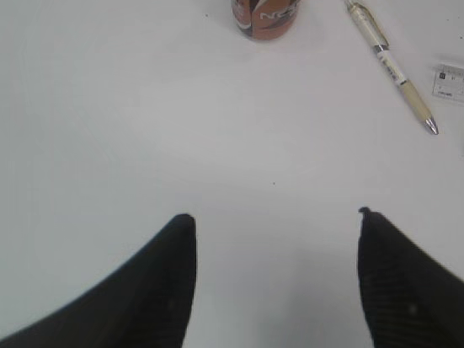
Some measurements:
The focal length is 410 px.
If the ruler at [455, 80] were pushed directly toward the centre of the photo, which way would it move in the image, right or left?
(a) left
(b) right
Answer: (a) left
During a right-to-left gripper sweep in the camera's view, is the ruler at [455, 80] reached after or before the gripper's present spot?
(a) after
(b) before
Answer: (b) before
